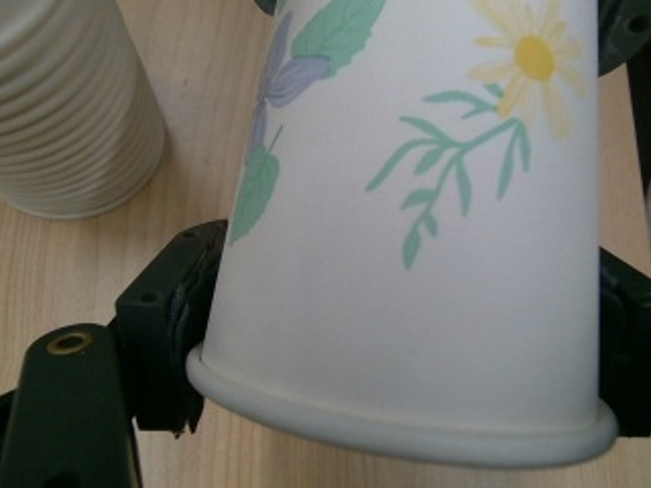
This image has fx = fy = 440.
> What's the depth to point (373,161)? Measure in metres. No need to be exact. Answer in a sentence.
Seen from the camera, point (373,161) lies at a depth of 0.06 m.
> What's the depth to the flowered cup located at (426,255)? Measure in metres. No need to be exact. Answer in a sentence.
Seen from the camera, the flowered cup located at (426,255) lies at a depth of 0.06 m.
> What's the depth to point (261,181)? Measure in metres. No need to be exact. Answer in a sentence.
Seen from the camera, point (261,181) lies at a depth of 0.07 m.
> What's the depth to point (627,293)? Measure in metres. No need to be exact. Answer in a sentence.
Seen from the camera, point (627,293) lies at a depth of 0.08 m.
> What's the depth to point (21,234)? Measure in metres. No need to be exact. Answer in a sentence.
Seen from the camera, point (21,234) lies at a depth of 0.17 m.
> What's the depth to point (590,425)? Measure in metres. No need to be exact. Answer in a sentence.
Seen from the camera, point (590,425) lies at a depth of 0.06 m.
